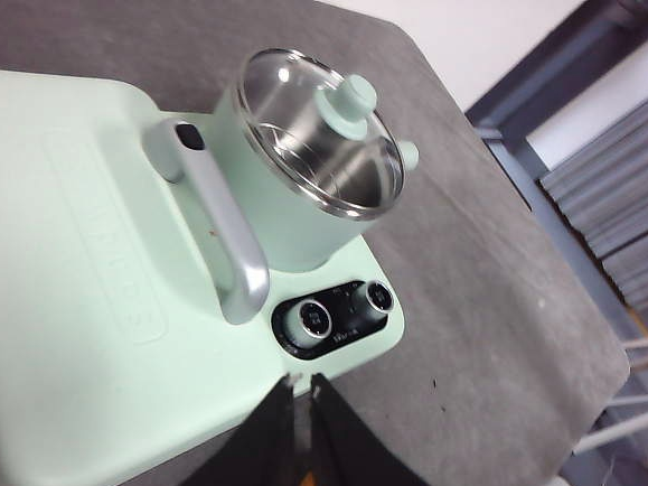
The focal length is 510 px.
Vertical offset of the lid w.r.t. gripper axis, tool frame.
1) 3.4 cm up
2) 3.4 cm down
1
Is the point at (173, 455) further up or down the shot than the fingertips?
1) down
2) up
1
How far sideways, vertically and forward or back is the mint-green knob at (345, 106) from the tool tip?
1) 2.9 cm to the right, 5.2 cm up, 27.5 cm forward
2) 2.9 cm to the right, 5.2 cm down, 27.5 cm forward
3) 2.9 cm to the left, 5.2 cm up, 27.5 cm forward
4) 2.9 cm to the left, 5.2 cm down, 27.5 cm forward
1
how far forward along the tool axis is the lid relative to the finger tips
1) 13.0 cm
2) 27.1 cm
2
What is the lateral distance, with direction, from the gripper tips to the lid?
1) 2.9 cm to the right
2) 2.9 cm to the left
1
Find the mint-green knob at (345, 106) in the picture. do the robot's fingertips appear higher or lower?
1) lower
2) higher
1
